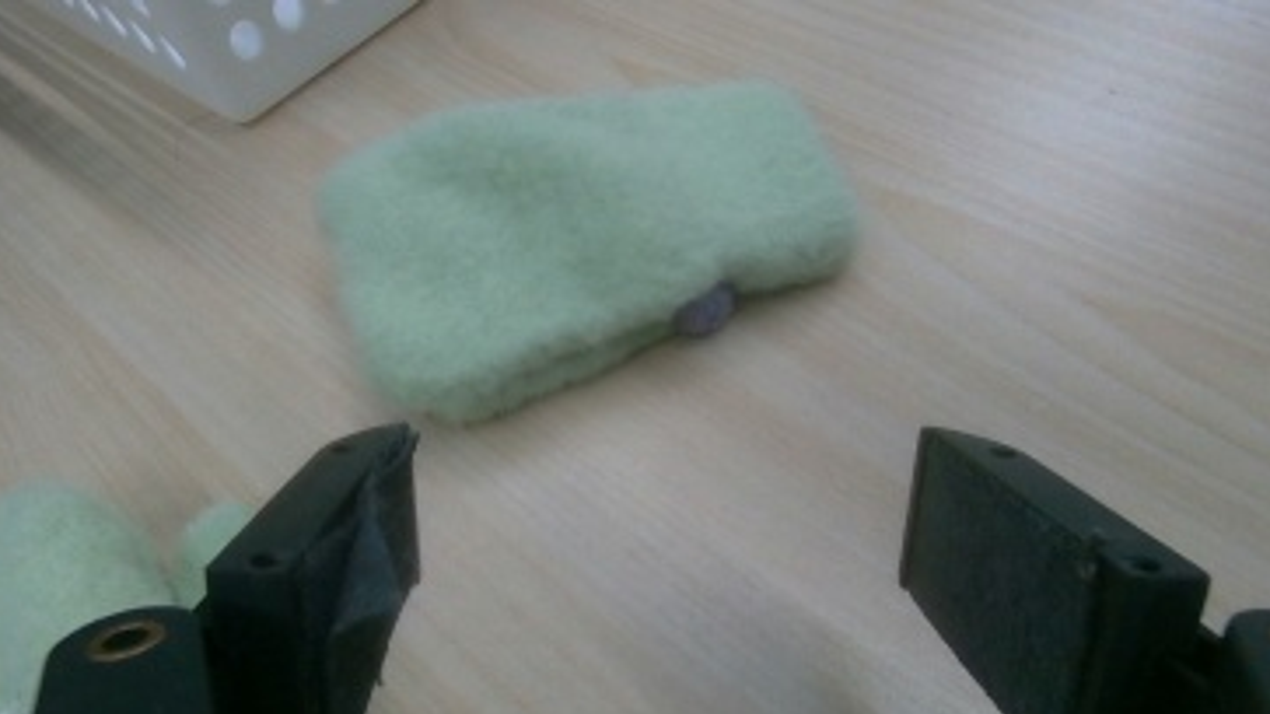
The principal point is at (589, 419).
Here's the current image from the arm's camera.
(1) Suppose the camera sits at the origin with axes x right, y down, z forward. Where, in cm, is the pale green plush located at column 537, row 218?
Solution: (-1.1, -4.1, 15.7)
